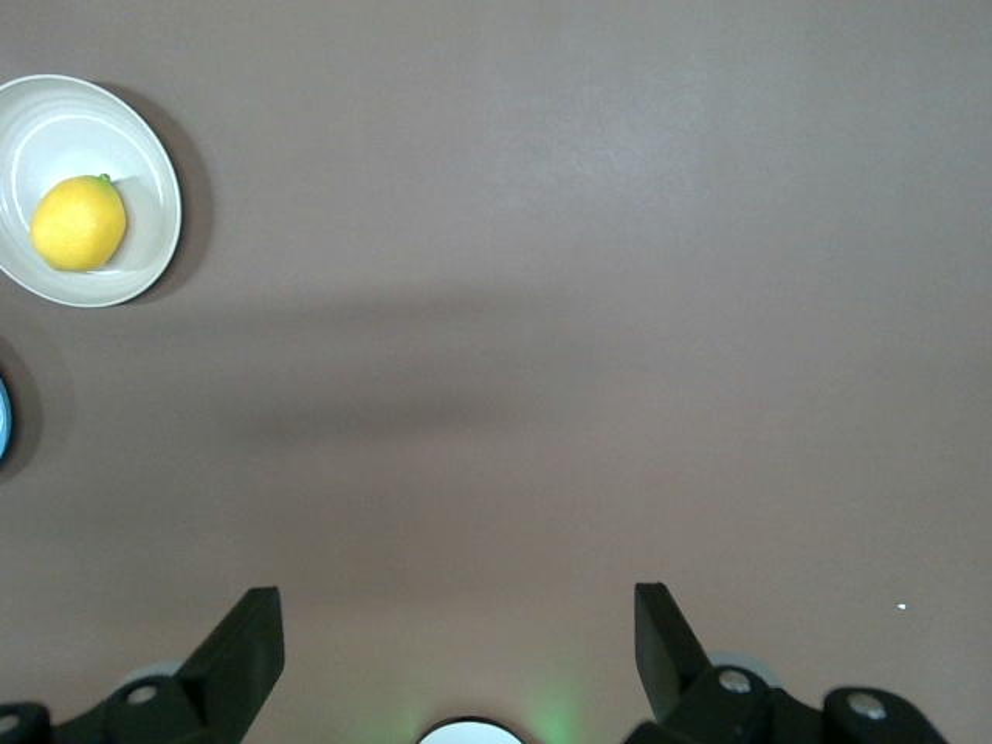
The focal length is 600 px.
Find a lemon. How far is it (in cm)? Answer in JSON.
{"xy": [79, 222], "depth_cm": 49.2}
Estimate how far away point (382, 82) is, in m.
0.52
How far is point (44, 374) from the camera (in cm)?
59.3
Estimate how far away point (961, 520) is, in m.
0.60
